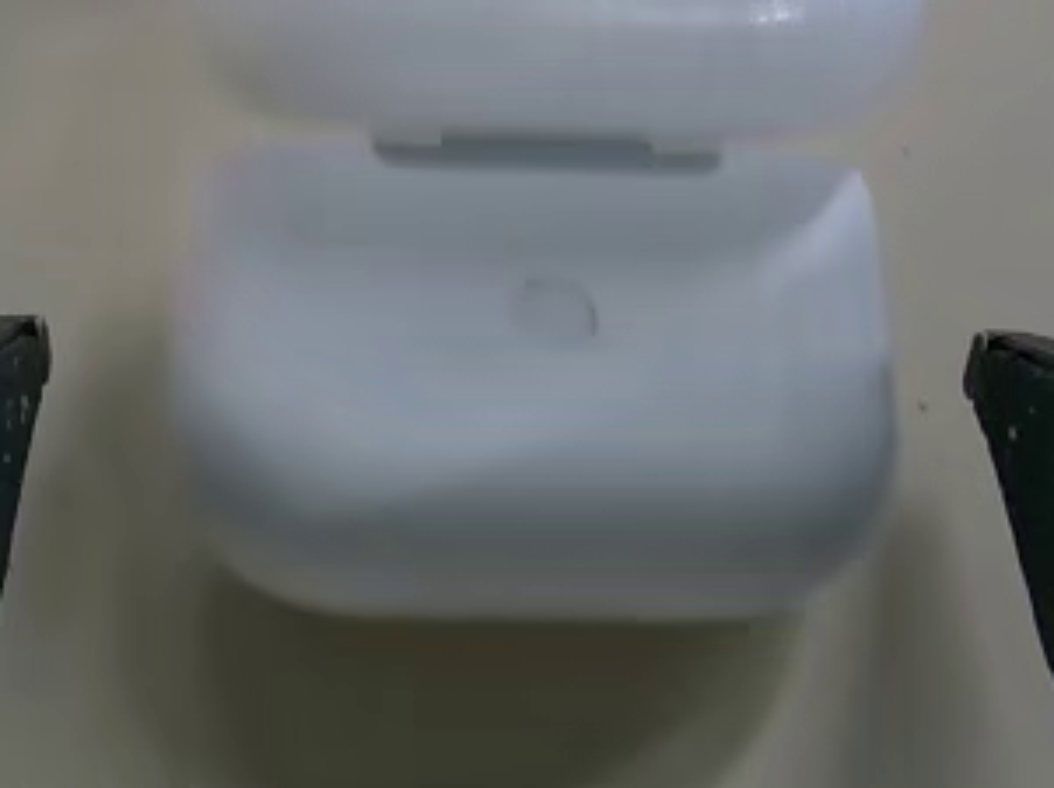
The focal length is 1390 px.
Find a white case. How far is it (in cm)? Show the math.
Position in the image: (527, 351)
Edges: (201, 219), (873, 227)
Size in the image = √((873 − 201)² + (227 − 219)²) = 672 px
Real size ≈ 4.9 cm
Depth = focal length × real size ÷ size in the image = 1390 × 4.9 ÷ 672 = 10.1 cm
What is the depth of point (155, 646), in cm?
10.5
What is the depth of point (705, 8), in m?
0.10
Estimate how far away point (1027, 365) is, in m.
0.09
